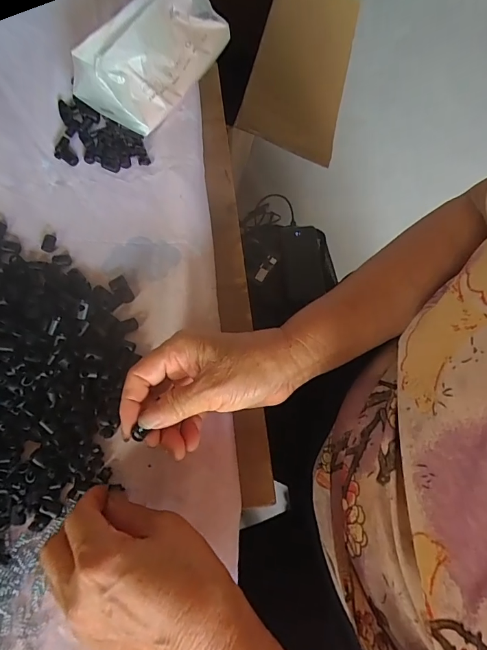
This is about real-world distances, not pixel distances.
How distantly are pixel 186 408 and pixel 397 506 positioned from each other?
0.147 meters

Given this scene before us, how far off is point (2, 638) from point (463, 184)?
288.7cm

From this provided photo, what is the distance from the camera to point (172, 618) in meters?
0.218

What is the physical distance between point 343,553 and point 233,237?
27.8cm

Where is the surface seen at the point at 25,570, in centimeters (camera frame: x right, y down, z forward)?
(-15.8, 17.7, 29.1)

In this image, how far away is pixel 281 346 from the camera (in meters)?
0.284

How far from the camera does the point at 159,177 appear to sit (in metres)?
0.380

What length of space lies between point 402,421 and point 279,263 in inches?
19.22

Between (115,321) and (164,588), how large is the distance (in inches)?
7.84

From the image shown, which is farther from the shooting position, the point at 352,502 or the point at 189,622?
the point at 352,502

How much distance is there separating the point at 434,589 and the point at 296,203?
3.352 feet

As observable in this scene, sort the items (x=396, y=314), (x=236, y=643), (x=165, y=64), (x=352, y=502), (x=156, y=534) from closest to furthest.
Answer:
(x=236, y=643), (x=156, y=534), (x=352, y=502), (x=396, y=314), (x=165, y=64)

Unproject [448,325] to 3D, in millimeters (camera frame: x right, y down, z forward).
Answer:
(124, 0, 241)

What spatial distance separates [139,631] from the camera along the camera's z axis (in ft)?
0.720

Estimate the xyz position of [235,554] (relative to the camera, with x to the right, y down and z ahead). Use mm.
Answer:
(-6, 173, 307)

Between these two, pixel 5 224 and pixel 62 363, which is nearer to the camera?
pixel 62 363

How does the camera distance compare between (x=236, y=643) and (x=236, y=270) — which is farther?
(x=236, y=270)

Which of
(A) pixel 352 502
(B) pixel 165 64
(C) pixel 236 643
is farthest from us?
(B) pixel 165 64

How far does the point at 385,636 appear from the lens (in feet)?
0.847

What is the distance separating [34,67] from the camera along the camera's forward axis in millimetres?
409

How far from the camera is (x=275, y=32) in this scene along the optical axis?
63.7 centimetres

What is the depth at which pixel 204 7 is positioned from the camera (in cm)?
39.9

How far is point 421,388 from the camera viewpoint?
0.247m
